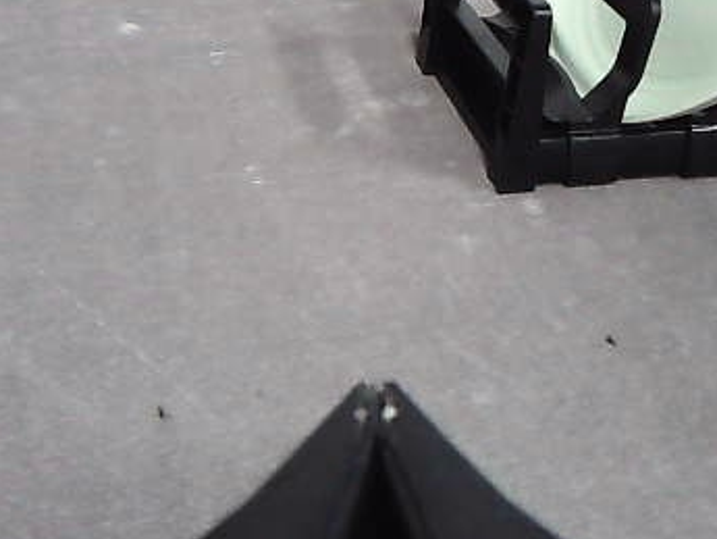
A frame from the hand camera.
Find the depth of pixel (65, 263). 319 mm
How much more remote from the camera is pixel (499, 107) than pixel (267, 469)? 116 mm
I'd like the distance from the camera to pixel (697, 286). 340 mm
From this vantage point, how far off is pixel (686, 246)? 359 mm
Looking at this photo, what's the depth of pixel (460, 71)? 424 mm
